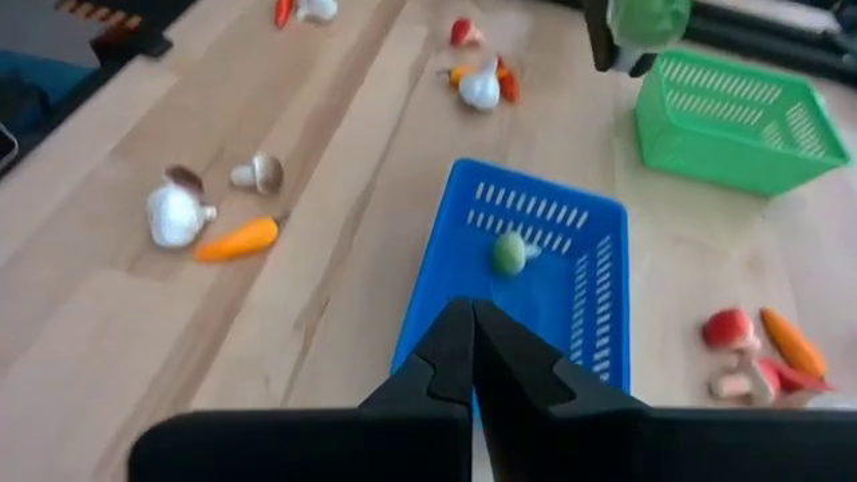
Question: A tool is carried from the orange carrot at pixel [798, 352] straight over to the mushroom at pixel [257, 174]. Does it head left or right in the picture?
Answer: left

Question: Starting from the centre of the picture, which direction leads away from the mushroom, right or left?
Answer: right

Question: Is it wrong to say that the garlic bulb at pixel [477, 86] sits left of the orange carrot from the camera's point of view?
Answer: no

Question: If you cropped rows off the bottom of the photo one at a time, which of the mushroom or the garlic bulb would disappear first?
Answer: the mushroom

Question: Starting from the centre of the picture, which direction leads toward the blue basket at pixel [564, 296], right or left?
Answer: right

